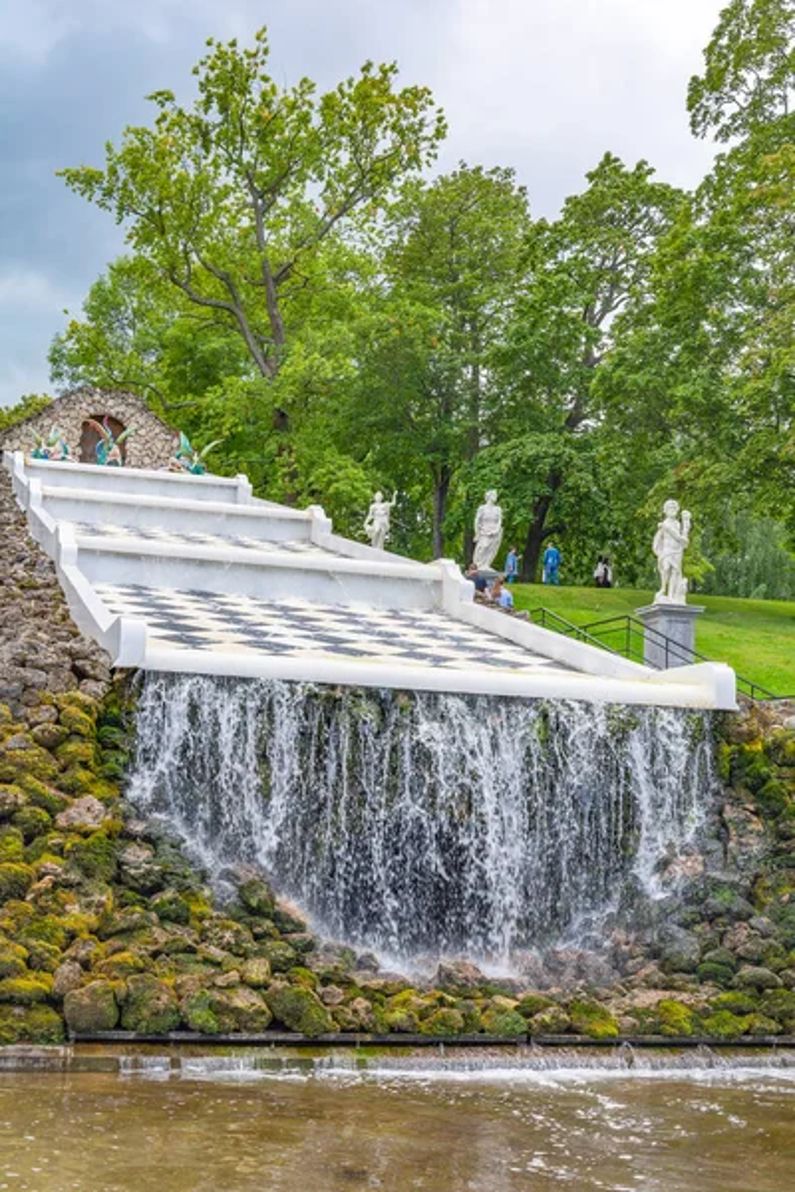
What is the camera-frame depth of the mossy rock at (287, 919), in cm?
979.3
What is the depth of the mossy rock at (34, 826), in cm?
939.8
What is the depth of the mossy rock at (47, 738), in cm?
1034.4
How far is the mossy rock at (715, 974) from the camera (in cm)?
1047.7
